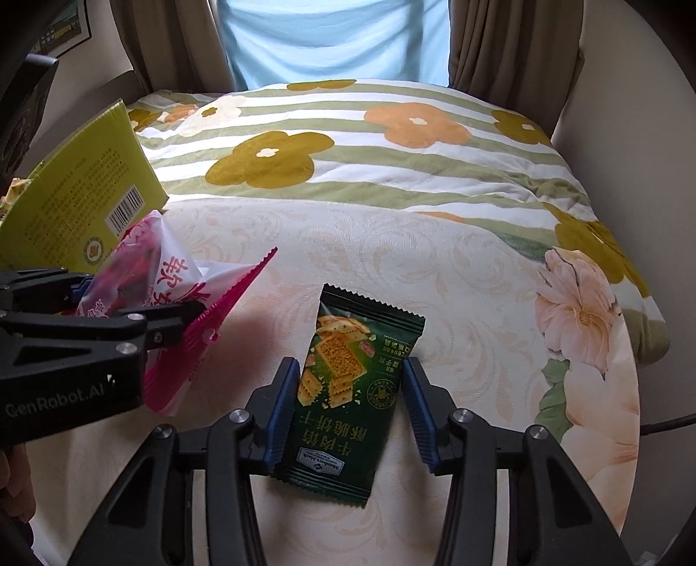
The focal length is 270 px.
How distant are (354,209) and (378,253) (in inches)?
1.72

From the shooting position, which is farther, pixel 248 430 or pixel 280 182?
pixel 280 182

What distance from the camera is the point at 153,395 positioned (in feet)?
0.31

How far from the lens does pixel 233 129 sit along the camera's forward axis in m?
0.62

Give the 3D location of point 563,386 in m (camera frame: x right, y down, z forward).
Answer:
(0.127, 0.052, 0.113)

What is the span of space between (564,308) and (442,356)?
10.1 cm

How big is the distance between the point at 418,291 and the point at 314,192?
382mm

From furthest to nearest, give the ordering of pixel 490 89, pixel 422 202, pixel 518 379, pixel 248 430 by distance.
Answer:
pixel 490 89, pixel 422 202, pixel 518 379, pixel 248 430

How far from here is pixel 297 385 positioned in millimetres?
104

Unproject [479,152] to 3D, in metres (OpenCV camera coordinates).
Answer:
(0.314, -0.346, 0.515)

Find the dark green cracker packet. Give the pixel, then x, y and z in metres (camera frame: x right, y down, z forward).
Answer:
(348, 392), at (0.000, 0.037, 0.102)

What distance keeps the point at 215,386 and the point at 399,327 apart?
0.10 meters

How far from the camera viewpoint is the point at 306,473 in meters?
0.09

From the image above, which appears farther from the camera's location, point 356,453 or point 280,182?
point 280,182

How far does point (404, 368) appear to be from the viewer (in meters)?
0.10

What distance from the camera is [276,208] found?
0.19 metres

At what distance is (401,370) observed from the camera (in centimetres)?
10.7

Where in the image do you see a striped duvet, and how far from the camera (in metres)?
[348, 144], 0.535 metres

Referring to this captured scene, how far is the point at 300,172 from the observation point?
495mm
